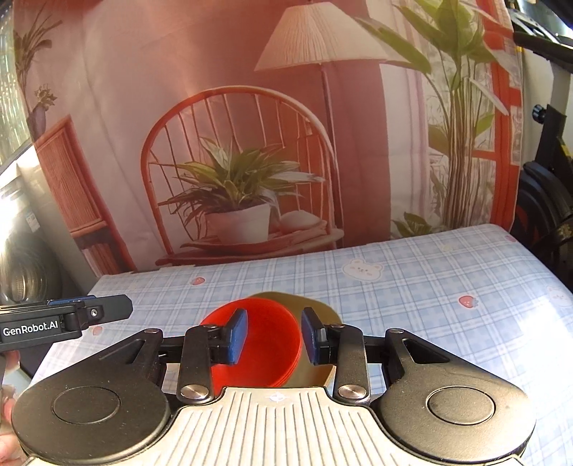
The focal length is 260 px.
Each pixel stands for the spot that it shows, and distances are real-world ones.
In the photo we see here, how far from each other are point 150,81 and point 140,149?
0.148 metres

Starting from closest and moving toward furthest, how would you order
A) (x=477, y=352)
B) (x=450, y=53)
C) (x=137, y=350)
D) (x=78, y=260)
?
(x=137, y=350) < (x=477, y=352) < (x=450, y=53) < (x=78, y=260)

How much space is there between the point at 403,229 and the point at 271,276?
1.124ft

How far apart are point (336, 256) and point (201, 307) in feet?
0.815

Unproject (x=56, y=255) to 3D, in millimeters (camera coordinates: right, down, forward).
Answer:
(-1189, 27, 1118)

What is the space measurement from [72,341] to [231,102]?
1.831ft

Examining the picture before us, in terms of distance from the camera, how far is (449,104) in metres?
0.399

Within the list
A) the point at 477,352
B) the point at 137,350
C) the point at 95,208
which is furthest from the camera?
the point at 95,208

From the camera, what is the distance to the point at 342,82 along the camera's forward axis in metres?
0.408

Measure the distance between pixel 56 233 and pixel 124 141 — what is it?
1034 mm

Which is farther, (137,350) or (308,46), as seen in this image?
(308,46)

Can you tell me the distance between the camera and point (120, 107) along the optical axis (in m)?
0.439

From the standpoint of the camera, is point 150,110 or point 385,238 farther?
point 385,238

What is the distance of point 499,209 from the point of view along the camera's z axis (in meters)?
0.499

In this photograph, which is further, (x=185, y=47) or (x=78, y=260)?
(x=78, y=260)

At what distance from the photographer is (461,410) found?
0.043 metres

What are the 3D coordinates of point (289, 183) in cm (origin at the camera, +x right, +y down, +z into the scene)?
(3.2, -13.5, 53.3)

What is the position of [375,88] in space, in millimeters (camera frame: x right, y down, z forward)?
(188, -301, 407)

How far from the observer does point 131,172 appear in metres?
0.525

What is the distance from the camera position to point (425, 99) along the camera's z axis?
0.406 metres

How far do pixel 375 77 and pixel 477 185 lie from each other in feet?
1.125

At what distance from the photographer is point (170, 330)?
39.6cm

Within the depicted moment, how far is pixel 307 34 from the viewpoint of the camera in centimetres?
35.7
